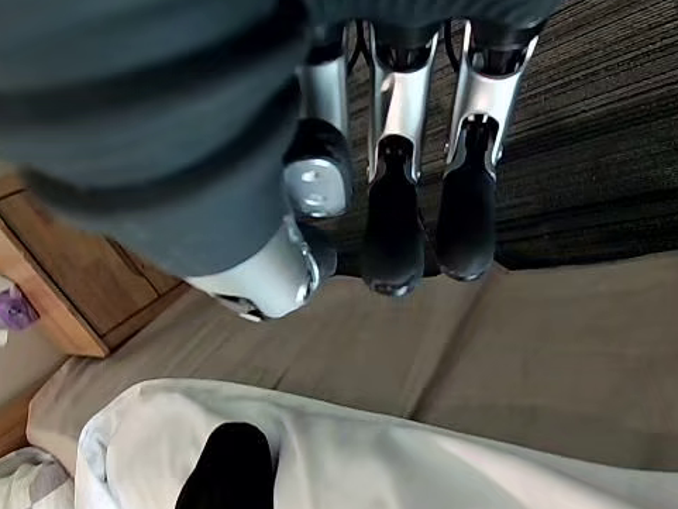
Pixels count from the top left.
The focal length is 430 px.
Depth to the wooden cabinet, please. Report lengths in millimeters. Answer "null" if you can't see it. It's roughly 1040 millimeters from the lens.
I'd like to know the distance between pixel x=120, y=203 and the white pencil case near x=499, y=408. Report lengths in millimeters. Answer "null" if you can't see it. null
How much distance separates the camera from pixel x=455, y=244 (millimeters)? I'd estimate 126 millimeters.
